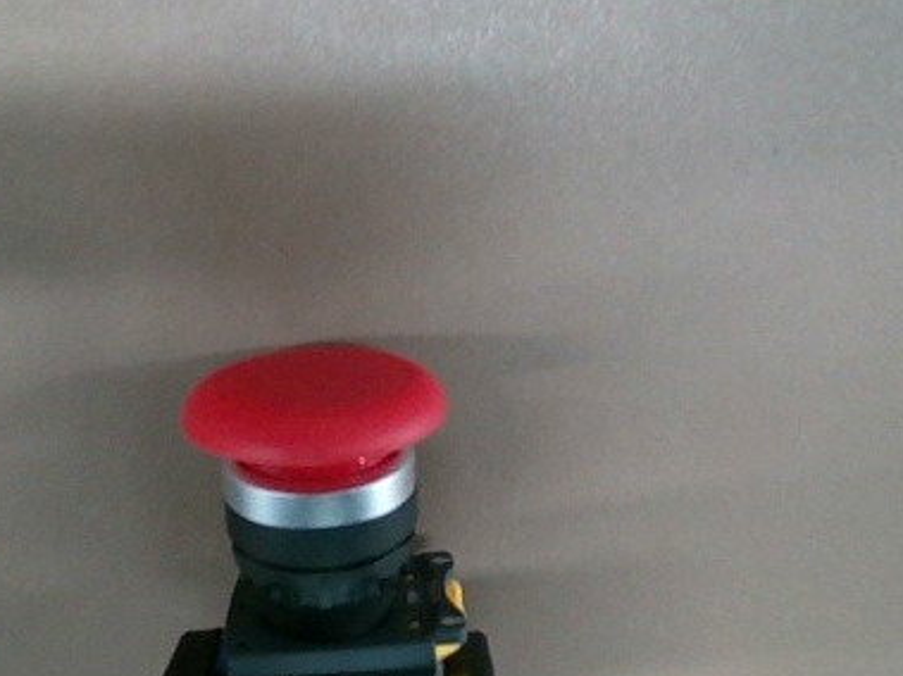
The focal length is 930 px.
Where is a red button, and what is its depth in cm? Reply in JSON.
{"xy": [318, 417], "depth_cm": 12.8}
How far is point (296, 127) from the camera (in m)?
0.141
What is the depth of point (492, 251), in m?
0.148
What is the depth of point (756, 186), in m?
0.148
